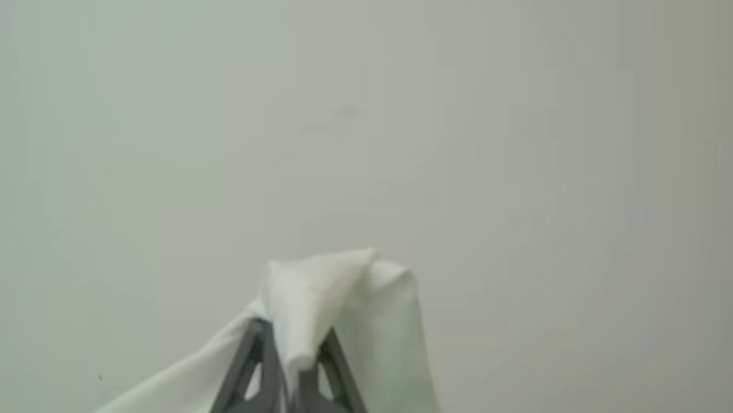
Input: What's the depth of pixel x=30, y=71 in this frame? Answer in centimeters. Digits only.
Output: 57.5
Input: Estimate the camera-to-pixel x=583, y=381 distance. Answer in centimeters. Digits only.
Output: 68.2
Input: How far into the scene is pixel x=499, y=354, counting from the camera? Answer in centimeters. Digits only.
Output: 66.7
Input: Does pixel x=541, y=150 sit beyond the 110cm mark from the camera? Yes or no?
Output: no
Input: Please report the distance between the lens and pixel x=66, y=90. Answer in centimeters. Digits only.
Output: 58.0
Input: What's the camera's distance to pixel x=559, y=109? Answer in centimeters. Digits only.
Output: 66.2
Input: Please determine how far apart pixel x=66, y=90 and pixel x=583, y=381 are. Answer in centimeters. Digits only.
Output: 70.0
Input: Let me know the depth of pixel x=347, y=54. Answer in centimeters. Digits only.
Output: 62.2
